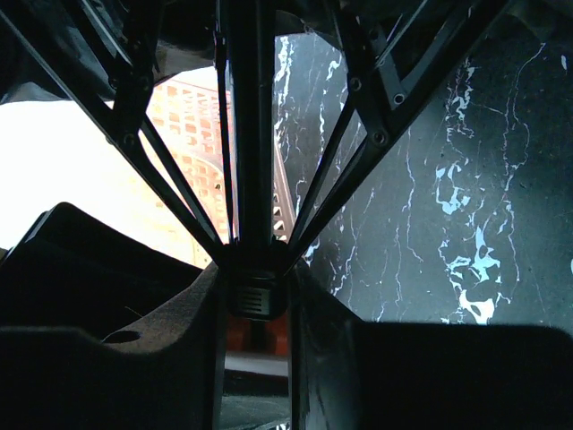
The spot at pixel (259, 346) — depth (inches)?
Somewhere near 5.4in.
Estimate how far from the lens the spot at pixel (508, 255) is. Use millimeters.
Looks like 267mm.
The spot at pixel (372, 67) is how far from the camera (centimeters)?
The depth is 9.8cm.
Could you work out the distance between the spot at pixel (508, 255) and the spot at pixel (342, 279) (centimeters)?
My estimate is 17.9cm.
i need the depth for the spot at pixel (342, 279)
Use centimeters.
About 41.5cm from the camera.
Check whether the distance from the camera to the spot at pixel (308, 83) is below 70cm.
yes
